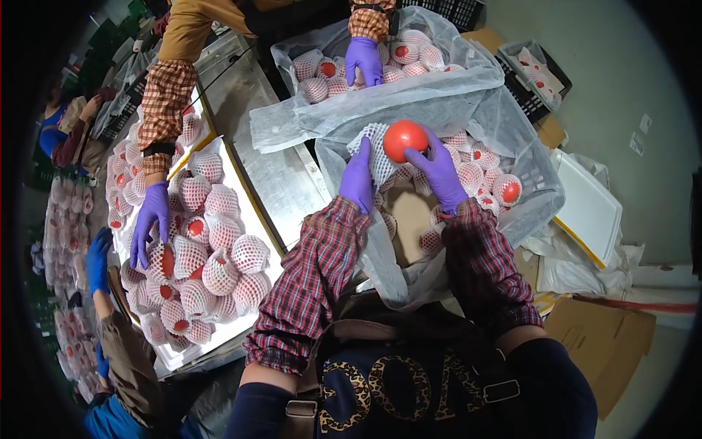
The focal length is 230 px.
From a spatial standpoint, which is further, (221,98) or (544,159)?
(221,98)

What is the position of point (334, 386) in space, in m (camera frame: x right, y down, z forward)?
(-0.031, 0.160, 0.178)

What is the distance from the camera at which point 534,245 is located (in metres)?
1.194

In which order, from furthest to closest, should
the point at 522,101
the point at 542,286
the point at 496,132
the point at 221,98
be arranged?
the point at 542,286
the point at 522,101
the point at 221,98
the point at 496,132

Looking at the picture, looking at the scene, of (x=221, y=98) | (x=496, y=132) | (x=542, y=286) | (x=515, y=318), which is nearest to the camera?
(x=515, y=318)

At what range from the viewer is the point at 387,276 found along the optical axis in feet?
1.132

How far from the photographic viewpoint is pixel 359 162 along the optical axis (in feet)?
1.038

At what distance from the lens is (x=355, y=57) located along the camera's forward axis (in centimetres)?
38.6

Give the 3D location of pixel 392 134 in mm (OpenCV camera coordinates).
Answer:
(40, -133, 318)

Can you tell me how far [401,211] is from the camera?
638 mm

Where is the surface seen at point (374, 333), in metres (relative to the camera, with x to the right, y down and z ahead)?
(0.010, 0.126, 0.238)

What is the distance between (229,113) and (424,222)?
68.5 centimetres

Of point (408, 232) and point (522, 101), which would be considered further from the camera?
point (522, 101)

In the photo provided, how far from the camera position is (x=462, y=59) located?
1.519 feet

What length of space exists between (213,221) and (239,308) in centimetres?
18.4

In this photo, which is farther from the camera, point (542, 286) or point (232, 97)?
point (542, 286)

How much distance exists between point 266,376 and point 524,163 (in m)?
0.673

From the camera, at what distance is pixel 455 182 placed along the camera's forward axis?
1.067 ft

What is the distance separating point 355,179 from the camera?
31.6cm

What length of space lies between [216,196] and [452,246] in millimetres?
468

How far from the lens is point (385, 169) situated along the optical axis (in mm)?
388

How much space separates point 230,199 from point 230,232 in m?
0.073

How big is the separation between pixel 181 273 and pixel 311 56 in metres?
0.596
